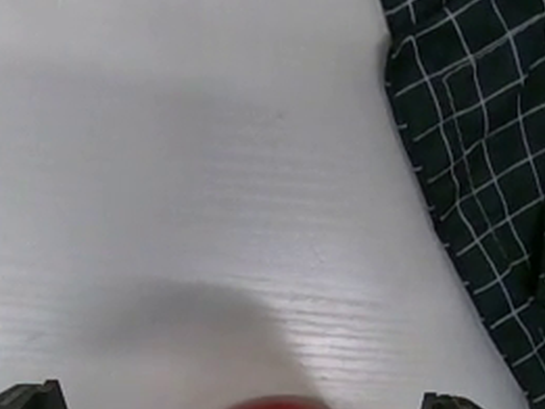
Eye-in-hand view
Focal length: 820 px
Find the depth of the surface at (234, 134).
Answer:
271 mm.
Which is closest to the camera between the surface at (40, 155) and the surface at (539, 76)?
Answer:
The surface at (40, 155).
Estimate how far from the lens the surface at (351, 94) is.
Answer:
280 mm.
